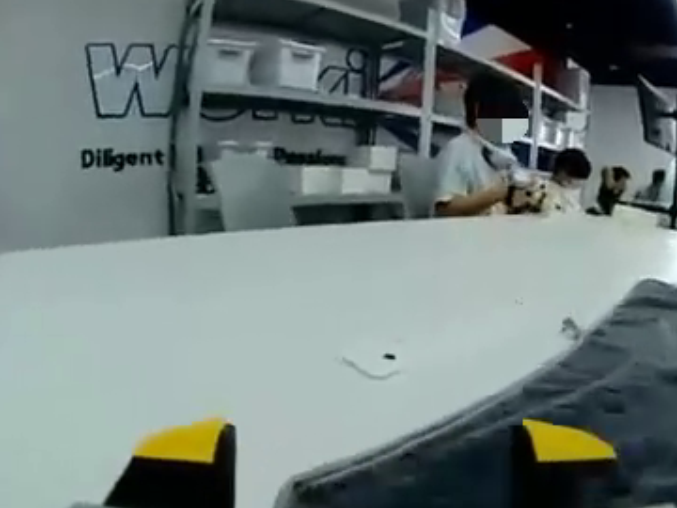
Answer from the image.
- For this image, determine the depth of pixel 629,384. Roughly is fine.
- 23 cm
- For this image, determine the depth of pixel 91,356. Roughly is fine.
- 30 cm
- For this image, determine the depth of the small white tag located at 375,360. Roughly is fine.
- 34 cm
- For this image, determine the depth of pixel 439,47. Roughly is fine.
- 260 cm
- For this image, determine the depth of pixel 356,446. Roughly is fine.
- 22 cm
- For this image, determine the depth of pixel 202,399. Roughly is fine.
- 27 cm
